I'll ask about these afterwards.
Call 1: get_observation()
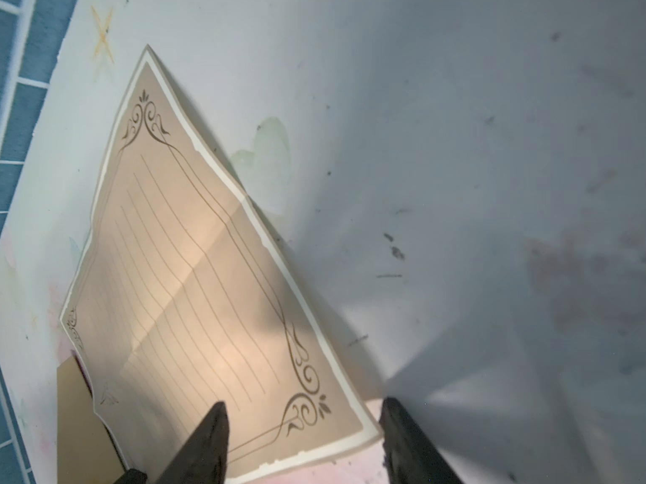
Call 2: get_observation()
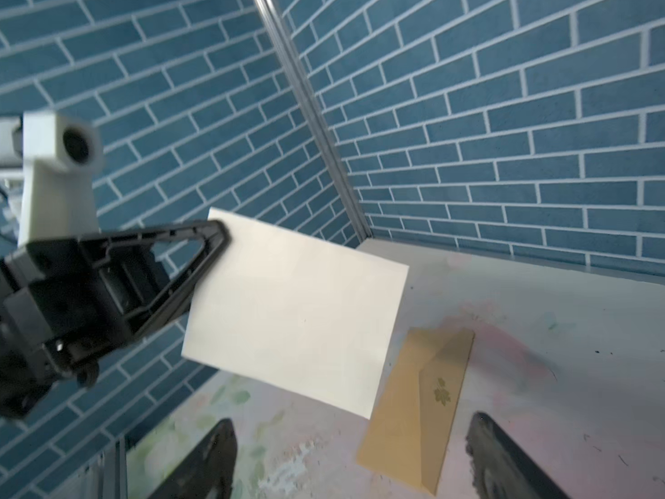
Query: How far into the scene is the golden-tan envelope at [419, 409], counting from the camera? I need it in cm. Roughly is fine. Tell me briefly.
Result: About 40 cm.
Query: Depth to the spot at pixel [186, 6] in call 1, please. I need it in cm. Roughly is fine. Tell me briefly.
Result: Around 12 cm.
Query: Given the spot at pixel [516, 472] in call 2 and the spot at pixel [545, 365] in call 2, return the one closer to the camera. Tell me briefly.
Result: I'd say the spot at pixel [516, 472] in call 2.
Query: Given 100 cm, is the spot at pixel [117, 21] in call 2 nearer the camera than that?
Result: yes
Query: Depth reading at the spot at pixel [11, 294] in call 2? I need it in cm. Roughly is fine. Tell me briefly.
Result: Roughly 16 cm.
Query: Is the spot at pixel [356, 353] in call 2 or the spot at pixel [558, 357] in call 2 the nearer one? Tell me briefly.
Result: The spot at pixel [356, 353] in call 2 is nearer the lens.
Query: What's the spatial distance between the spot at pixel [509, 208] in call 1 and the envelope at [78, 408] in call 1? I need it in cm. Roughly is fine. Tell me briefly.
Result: Around 35 cm, point to point.
